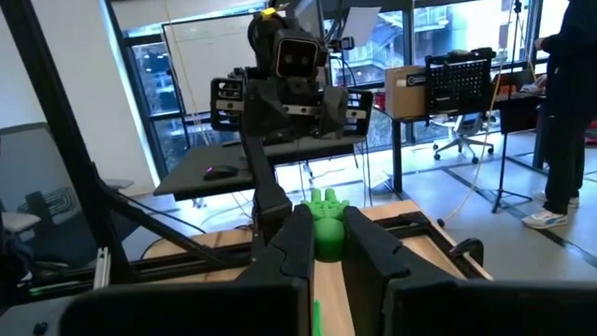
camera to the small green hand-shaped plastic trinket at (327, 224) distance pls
Looks like 10cm.
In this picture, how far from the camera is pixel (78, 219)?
About 184cm from the camera.
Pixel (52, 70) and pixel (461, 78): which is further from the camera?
That would be pixel (461, 78).
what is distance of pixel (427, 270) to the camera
Somewhere near 6cm.
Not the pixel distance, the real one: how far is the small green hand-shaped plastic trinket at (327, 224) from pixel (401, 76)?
239cm
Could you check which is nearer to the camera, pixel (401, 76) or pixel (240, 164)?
That's pixel (240, 164).
